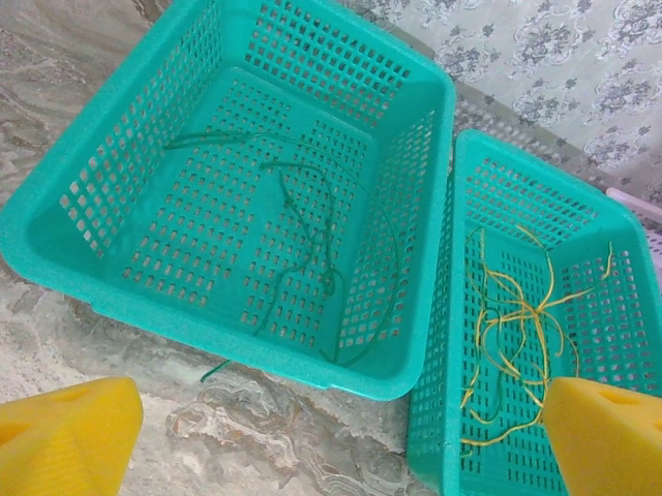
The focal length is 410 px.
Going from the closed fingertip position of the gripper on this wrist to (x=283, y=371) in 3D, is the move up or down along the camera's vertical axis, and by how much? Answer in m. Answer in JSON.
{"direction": "down", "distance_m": 0.037}

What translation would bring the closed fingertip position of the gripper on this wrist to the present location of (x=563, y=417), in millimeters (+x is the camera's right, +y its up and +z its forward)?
(47, -1, -7)

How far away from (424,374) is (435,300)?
0.065 metres

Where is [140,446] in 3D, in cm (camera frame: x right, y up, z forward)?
(-13.6, -13.8, 28.0)

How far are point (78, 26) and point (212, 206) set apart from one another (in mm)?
231

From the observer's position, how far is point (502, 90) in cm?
47.9

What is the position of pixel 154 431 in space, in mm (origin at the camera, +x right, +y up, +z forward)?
(-129, -130, 287)

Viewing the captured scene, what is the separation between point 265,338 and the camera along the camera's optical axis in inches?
13.36

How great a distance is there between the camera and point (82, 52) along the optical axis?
388mm

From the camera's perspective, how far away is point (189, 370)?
31.2 cm

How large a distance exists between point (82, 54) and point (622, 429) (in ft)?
1.592

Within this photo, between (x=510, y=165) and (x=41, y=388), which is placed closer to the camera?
(x=41, y=388)

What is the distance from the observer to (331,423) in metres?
0.339

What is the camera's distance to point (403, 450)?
0.353m

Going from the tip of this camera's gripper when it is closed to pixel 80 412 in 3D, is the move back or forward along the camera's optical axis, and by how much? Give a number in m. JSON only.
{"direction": "back", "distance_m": 0.019}

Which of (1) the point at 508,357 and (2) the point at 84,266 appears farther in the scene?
(1) the point at 508,357

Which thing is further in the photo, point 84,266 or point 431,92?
point 431,92

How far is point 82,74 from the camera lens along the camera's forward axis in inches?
14.89

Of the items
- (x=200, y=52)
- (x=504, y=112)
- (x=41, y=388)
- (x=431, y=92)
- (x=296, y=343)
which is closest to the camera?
(x=41, y=388)

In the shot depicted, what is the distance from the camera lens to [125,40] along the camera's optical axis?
0.413 m

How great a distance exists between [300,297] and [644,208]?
48.1 centimetres

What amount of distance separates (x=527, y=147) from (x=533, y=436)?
0.355 meters

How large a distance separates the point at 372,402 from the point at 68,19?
1.545 ft

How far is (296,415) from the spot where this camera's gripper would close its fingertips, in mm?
260

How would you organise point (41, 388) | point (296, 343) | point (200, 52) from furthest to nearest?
point (200, 52) > point (296, 343) > point (41, 388)

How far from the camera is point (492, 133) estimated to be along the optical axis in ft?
1.747

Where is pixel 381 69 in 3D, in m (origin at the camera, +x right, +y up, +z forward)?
(0.048, 0.191, 0.431)
